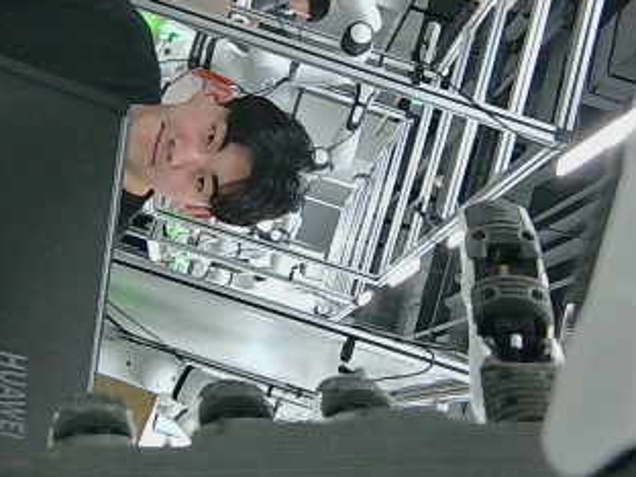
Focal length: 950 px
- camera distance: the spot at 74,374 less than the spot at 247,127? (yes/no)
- yes
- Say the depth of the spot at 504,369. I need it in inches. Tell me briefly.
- About 7.2 in.
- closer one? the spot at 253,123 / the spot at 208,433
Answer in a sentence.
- The spot at 208,433 is closer to the camera.
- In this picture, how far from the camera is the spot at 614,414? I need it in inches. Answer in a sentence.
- I'd say 3.2 in.
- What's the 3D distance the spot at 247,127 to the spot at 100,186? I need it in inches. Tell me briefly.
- ~34.8 in
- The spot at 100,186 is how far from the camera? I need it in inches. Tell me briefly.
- Estimated at 18.7 in.
